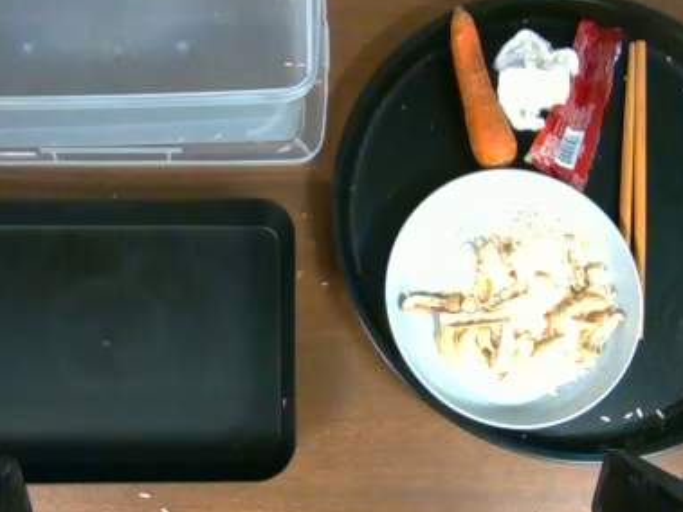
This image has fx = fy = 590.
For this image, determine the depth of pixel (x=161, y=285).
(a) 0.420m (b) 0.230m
a

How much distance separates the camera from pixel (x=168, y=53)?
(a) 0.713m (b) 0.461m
b

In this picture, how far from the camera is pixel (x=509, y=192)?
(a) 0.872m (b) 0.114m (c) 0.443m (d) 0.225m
c

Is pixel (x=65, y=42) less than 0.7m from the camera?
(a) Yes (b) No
a

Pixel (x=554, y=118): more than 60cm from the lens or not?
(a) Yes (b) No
b

